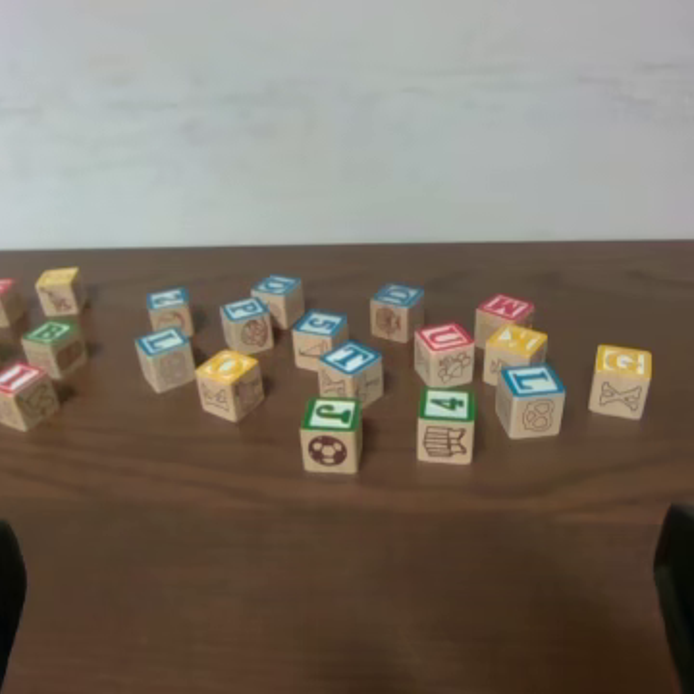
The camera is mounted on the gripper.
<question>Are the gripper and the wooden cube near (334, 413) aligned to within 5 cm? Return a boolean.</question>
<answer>false</answer>
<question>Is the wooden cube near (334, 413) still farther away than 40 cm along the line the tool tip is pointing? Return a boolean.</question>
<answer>false</answer>
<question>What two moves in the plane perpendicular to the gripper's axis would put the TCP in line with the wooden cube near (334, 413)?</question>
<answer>right by 0.3 cm, then down by 10.8 cm</answer>
